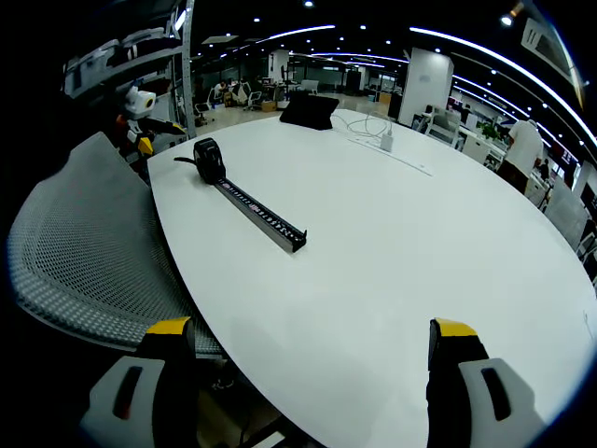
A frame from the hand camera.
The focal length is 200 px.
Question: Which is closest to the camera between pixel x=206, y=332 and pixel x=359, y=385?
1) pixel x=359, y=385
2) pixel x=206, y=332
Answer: 1)

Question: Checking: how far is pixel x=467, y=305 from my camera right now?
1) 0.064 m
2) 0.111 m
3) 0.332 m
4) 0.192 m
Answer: 4)

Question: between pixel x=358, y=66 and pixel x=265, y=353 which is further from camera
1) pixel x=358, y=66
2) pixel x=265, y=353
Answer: 1)

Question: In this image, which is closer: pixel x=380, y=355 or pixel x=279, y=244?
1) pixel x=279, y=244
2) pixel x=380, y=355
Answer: 2)

